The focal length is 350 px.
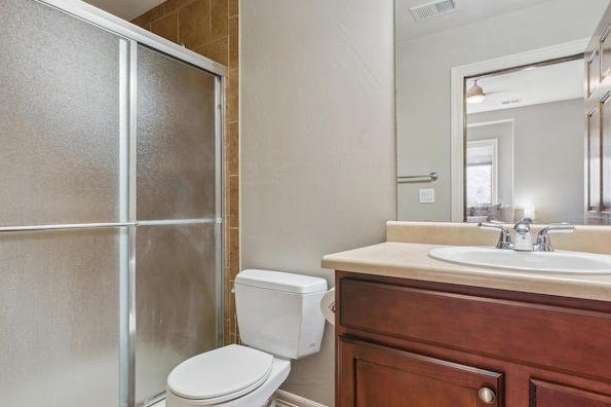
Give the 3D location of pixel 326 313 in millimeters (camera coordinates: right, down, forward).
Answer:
(77, 422, 1335)

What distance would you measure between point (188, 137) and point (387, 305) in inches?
55.6

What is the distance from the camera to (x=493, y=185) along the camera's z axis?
1343mm

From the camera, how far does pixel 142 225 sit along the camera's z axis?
5.33ft

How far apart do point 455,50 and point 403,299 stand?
106cm

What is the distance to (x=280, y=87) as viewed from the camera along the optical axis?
5.90 feet

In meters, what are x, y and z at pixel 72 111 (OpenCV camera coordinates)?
(-0.93, -0.36, 1.37)

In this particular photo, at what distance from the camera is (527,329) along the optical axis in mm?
741

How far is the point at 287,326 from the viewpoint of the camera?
1.53 metres

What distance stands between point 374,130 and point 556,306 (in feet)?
3.26

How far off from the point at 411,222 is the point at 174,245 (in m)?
1.16

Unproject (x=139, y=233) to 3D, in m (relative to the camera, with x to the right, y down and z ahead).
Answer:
(-0.78, 0.14, 1.61)

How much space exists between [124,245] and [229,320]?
2.51 feet

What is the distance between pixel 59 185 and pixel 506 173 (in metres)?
1.70

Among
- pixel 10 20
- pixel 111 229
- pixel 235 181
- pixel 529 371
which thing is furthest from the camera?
pixel 235 181

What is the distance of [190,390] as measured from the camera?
1216 millimetres

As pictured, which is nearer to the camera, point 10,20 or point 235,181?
point 10,20

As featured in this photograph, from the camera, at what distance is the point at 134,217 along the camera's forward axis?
1580 mm

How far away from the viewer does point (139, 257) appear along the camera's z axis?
1.61 metres

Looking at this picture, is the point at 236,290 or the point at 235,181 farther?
the point at 235,181

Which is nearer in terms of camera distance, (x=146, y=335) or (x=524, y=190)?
(x=524, y=190)

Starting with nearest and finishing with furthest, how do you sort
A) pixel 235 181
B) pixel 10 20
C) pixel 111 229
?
pixel 10 20, pixel 111 229, pixel 235 181

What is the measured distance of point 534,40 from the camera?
1.27 metres
